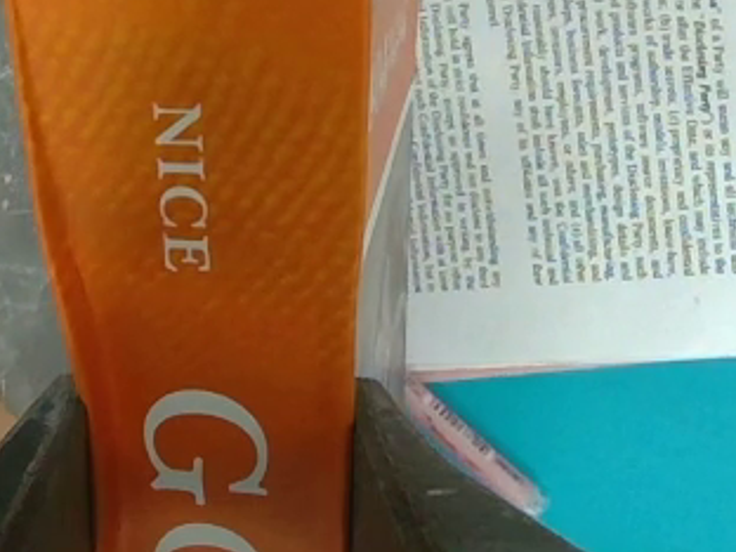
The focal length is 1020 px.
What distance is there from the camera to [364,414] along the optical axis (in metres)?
0.123

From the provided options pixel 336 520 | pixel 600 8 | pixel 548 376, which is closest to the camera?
pixel 336 520

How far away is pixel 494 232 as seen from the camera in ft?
1.080

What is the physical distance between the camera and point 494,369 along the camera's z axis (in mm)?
340

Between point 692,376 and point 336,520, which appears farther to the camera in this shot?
point 692,376

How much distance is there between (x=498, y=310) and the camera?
334 millimetres

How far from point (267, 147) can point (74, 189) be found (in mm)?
24

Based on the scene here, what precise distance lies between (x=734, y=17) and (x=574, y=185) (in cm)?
6.3

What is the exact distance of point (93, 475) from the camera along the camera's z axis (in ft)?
0.370

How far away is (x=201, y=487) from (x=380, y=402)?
26 mm

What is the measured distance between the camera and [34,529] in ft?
0.293

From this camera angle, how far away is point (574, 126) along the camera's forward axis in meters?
0.315

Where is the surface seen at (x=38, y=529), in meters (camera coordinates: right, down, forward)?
(-0.030, 0.023, 0.090)

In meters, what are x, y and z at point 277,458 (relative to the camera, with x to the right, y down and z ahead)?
(-0.012, 0.023, 0.130)

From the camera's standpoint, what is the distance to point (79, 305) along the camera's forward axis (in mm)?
124

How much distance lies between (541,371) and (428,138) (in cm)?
8.3

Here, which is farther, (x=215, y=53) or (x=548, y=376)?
(x=548, y=376)

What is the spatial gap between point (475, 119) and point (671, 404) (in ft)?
0.348

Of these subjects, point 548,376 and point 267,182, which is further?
point 548,376

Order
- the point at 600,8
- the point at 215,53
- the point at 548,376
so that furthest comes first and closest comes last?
the point at 548,376 > the point at 600,8 > the point at 215,53

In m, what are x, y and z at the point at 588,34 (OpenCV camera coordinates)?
(0.063, -0.071, 0.308)

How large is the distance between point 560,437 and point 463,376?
0.036 m

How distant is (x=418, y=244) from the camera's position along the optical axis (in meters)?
0.337
